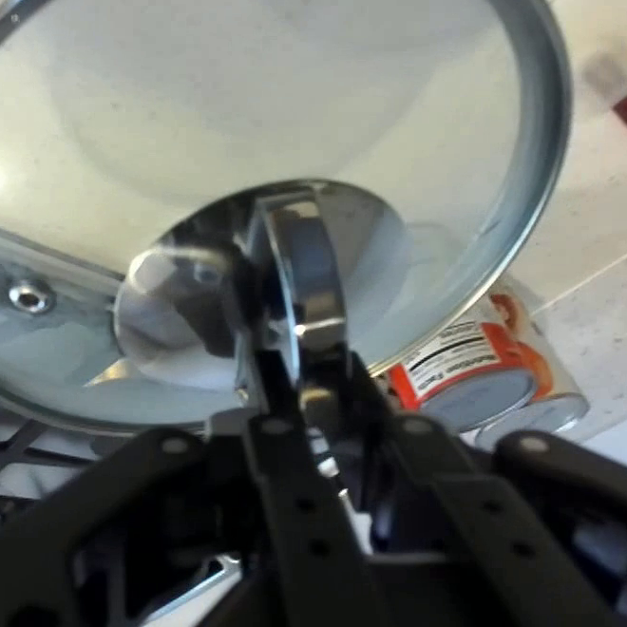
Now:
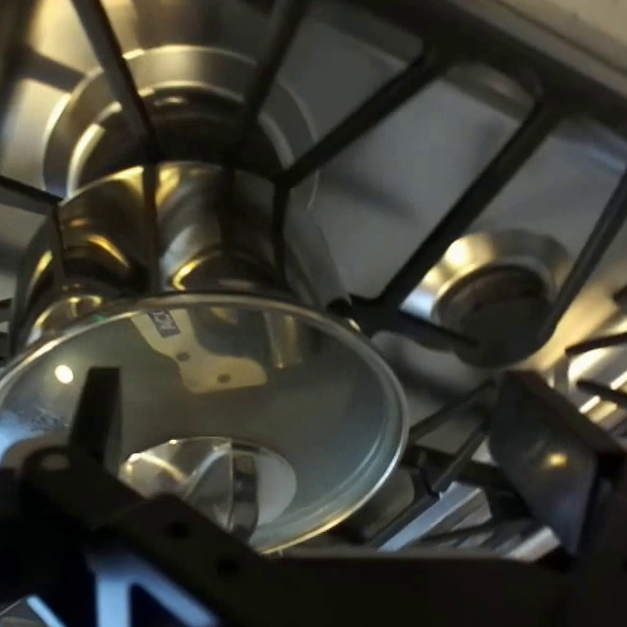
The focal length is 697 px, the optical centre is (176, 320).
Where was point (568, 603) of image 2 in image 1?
on the gripper
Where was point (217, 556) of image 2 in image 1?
on the gripper
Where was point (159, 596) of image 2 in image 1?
on the gripper
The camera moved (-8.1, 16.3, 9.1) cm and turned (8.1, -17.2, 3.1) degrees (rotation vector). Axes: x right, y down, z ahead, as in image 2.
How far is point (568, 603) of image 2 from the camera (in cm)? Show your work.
Same point in image 1: it moves with the camera, so can't triangulate
Estimated depth ≈ 7.7 cm
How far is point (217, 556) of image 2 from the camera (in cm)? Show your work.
Same point in image 1: it moves with the camera, so can't triangulate
Estimated depth ≈ 8.7 cm
